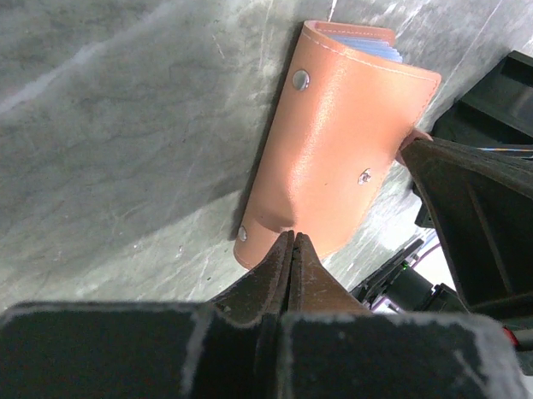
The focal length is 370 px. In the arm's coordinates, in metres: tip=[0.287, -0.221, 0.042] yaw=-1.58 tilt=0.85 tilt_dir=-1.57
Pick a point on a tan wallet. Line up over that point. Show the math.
Tan wallet: at (334, 151)
Going straight down, the gripper lands at: (265, 215)
Error right in the image: about 0.027 m
Error up in the image: about 0.027 m
Image right, in the arm's axes = (cos(yaw), sin(yaw)) = (cos(-1.58), sin(-1.58)) = (-0.009, -1.000)
Image up, in the arm's axes = (-sin(yaw), cos(yaw)) = (1.000, -0.009)
Move = error right * image right + error up * image up = 0.027 * (-0.009, -1.000) + 0.027 * (1.000, -0.009) = (0.027, -0.027) m
Target = tip + move = (0.287, -0.221) + (0.027, -0.027) = (0.314, -0.248) m
Length of the move = sqrt(0.027^2 + (-0.027)^2) = 0.038 m
Lined up already (within 0.02 m)? 0.038 >= 0.02, so no
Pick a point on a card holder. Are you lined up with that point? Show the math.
Card holder: at (506, 104)
Going straight down, the gripper lands at: (265, 215)
Error right in the image: about 0.262 m
Error up in the image: about -0.073 m (as if seen from straight overhead; perspective puts the point's pixel above the landing spot)
Image right, in the arm's axes = (cos(yaw), sin(yaw)) = (cos(-1.58), sin(-1.58)) = (-0.009, -1.000)
Image up, in the arm's axes = (-sin(yaw), cos(yaw)) = (1.000, -0.009)
Move = error right * image right + error up * image up = 0.262 * (-0.009, -1.000) + (-0.073) * (1.000, -0.009) = (-0.075, -0.261) m
Target = tip + move = (0.287, -0.221) + (-0.075, -0.261) = (0.212, -0.482) m
Length of the move = sqrt((-0.075)^2 + (-0.261)^2) = 0.272 m
Lined up (within 0.02 m)? 0.272 >= 0.02, so no
